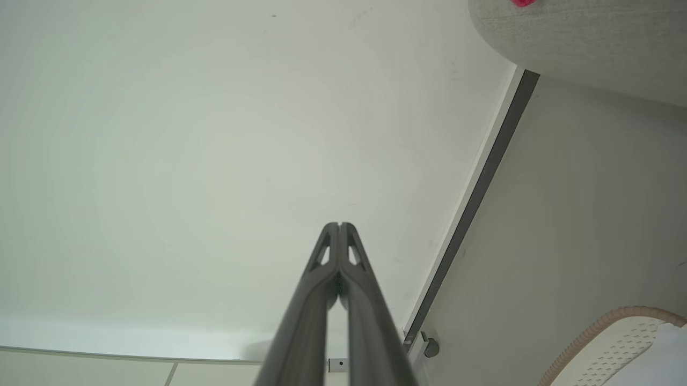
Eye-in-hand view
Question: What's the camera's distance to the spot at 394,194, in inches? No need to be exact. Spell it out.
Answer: Twenty-nine inches.

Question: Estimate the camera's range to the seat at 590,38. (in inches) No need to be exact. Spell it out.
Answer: Seven inches.

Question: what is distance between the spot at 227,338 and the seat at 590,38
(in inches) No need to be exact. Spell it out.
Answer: Forty-nine inches.

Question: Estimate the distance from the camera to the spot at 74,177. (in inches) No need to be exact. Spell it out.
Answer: Twenty-five inches.

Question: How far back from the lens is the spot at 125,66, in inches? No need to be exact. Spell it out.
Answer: Twenty inches.

